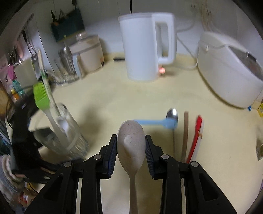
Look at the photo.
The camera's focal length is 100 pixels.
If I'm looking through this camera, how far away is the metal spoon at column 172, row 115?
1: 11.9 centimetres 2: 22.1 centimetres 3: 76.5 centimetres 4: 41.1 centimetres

2

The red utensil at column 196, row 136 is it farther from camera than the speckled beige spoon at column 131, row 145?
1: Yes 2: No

1

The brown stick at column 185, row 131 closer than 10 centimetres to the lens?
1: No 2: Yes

1

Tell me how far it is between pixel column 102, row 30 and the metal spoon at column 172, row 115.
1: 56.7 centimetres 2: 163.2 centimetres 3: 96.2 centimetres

1

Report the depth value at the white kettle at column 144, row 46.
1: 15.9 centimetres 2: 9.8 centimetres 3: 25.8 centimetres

3

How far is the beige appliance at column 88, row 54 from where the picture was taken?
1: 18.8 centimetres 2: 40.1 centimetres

2

